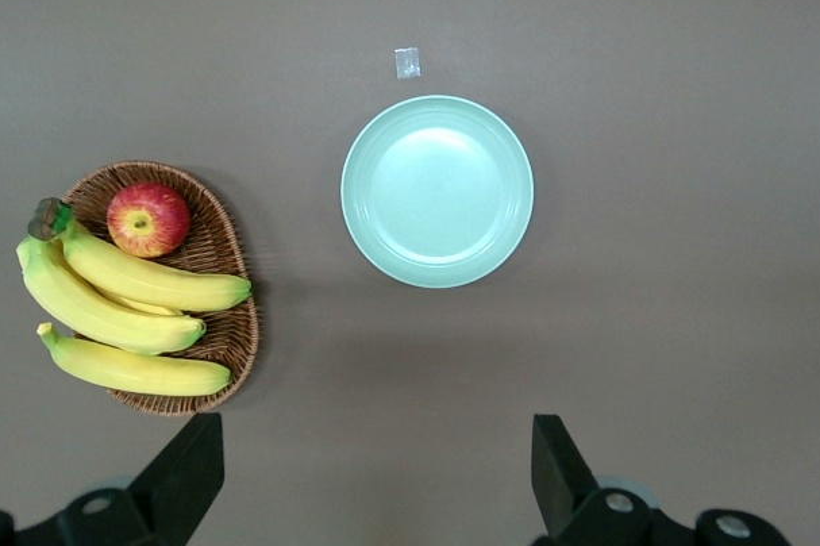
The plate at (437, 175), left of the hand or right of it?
I'm going with right.
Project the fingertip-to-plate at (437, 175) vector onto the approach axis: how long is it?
399 millimeters along the approach axis.
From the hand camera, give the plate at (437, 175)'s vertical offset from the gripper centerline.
83 millimeters up in the tool frame.
